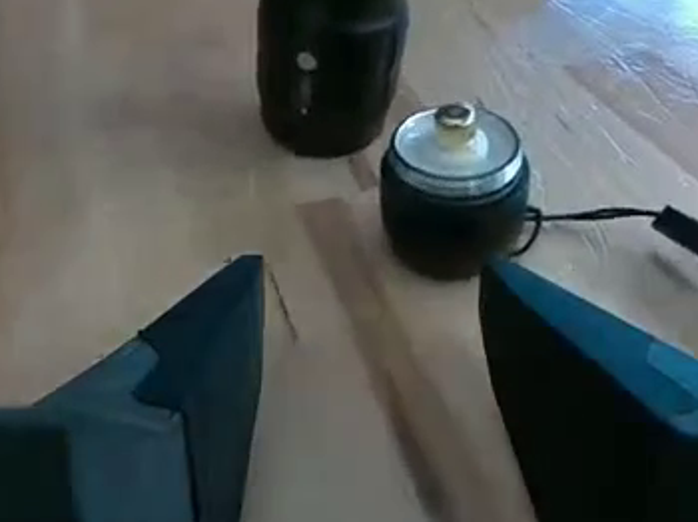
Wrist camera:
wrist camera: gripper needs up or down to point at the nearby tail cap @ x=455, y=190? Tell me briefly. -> Needs to go up.
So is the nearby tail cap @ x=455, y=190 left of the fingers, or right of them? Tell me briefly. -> Right!
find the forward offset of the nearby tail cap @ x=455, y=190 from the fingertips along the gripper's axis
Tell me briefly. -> 1.2 cm forward.
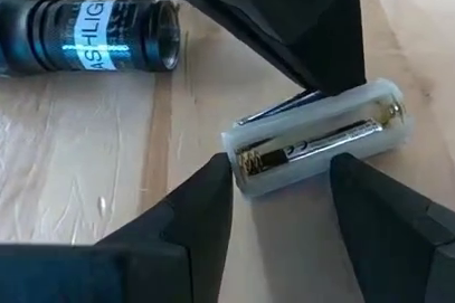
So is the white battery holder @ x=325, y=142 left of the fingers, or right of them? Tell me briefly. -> Right!
